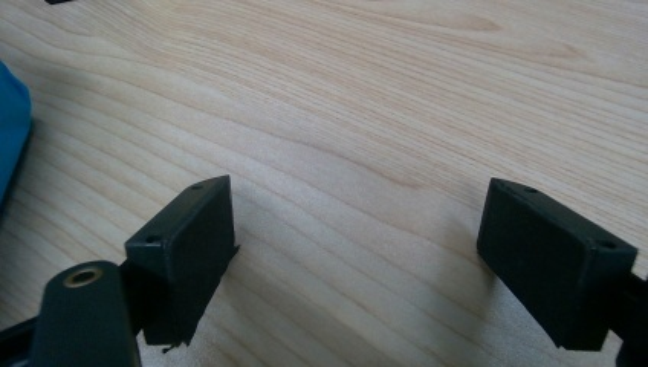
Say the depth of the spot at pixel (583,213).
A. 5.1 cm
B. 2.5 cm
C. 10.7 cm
C. 10.7 cm
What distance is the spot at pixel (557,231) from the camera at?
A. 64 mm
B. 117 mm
A. 64 mm
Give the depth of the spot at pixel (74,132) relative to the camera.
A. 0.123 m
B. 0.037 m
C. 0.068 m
A. 0.123 m
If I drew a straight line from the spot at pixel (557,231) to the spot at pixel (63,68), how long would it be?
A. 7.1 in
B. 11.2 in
A. 7.1 in
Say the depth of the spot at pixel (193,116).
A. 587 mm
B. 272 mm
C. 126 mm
C. 126 mm
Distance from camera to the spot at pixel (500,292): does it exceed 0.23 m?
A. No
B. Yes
A. No
